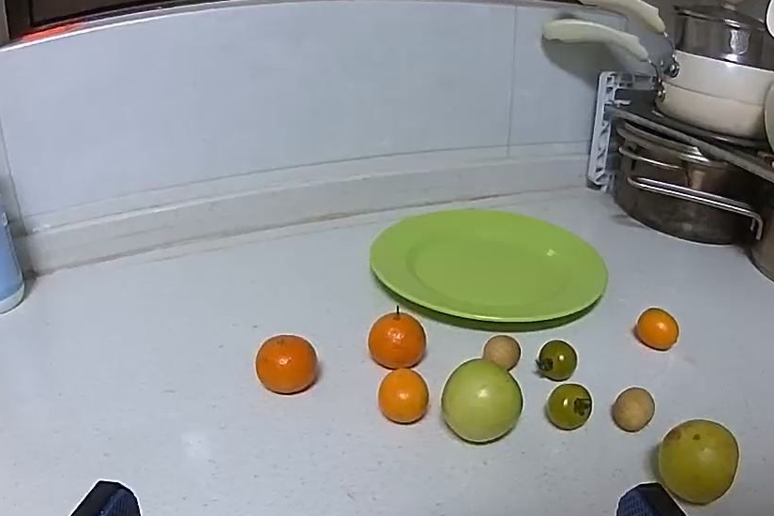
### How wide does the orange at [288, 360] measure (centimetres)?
About 4 centimetres, judging by the image.

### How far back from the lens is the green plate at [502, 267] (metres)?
0.53 metres from the camera.

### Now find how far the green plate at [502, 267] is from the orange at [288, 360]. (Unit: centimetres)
~25 centimetres

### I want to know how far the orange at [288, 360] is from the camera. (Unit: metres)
Approximately 0.38 metres.

